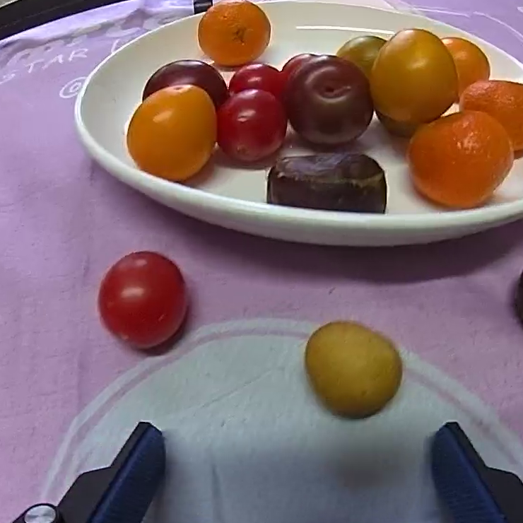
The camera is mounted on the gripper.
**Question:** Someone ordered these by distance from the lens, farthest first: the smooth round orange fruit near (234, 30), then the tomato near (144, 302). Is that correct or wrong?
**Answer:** Correct

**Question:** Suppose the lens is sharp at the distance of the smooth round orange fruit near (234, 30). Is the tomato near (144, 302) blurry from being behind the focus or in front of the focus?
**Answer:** In front of the focus

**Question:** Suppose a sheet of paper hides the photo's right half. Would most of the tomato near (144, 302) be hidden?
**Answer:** No

